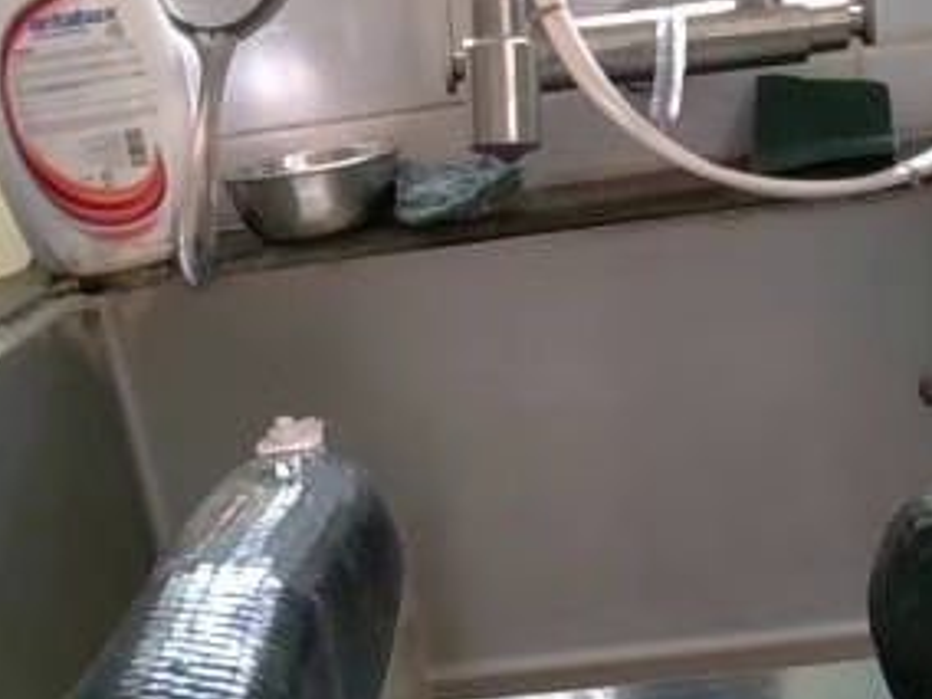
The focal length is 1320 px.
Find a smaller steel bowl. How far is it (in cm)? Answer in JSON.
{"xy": [313, 195], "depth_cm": 59.4}
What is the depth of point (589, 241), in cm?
58.6
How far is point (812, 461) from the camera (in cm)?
61.9
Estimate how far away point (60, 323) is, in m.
0.574
